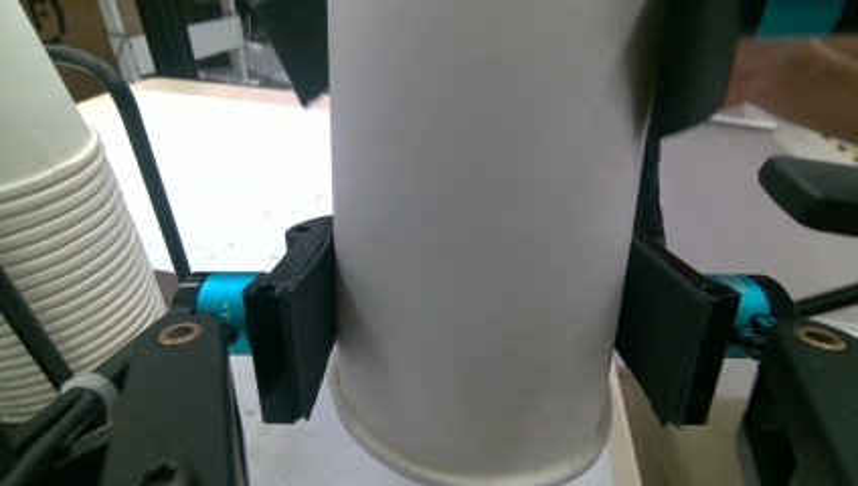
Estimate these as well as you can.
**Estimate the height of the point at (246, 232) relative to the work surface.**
0.0cm

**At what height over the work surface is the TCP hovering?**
10.1cm

